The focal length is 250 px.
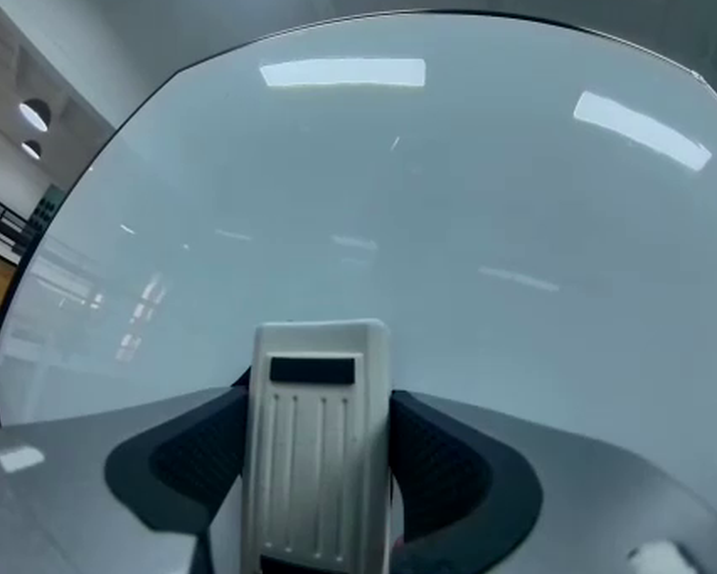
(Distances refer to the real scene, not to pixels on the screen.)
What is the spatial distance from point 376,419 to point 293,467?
0.113ft

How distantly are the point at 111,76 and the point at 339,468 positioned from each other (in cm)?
317.3

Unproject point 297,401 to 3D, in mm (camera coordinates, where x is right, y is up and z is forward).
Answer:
(-21, -42, 86)

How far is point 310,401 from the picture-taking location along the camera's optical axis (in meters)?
0.09

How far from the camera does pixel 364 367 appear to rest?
0.09 m

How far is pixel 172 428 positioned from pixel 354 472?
0.06 metres

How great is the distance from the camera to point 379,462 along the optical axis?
0.08m

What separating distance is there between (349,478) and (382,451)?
15 millimetres

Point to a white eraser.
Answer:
(317, 488)

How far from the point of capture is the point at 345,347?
9.0cm

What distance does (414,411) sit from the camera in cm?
7.9

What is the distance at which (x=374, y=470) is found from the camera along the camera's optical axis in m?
0.08

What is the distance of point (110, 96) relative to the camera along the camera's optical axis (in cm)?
129.4

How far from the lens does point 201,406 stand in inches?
2.66

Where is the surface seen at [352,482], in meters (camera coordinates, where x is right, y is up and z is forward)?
(0.000, -0.069, 0.079)
